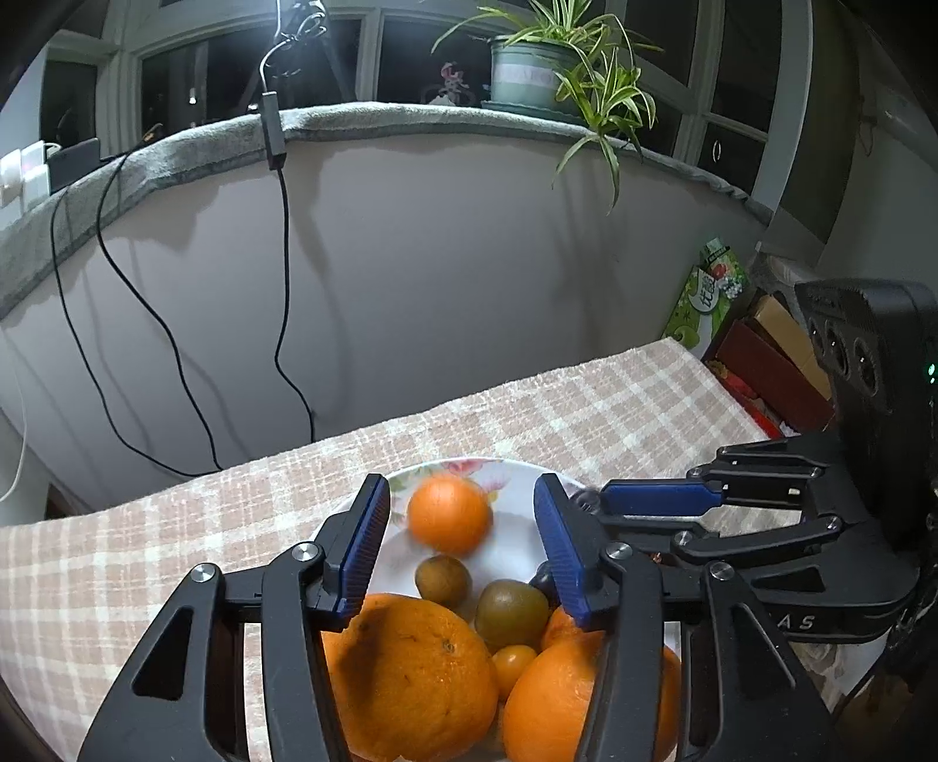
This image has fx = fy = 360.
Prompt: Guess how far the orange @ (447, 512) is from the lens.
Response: 15.3 cm.

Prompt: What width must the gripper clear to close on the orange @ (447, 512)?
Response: 3.9 cm.

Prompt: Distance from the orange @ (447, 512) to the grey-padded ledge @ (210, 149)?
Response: 31.1 cm.

